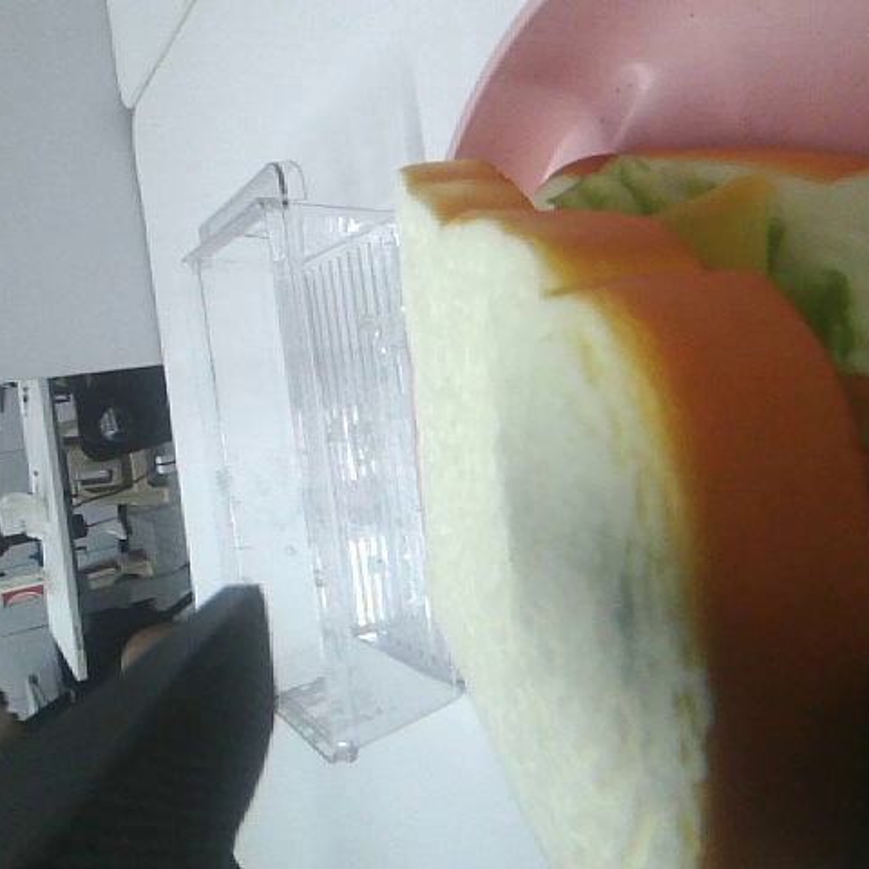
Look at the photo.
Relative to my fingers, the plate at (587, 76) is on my right.
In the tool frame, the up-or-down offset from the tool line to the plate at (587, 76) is 0.068 metres up.
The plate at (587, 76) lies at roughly 0.196 metres from the camera.
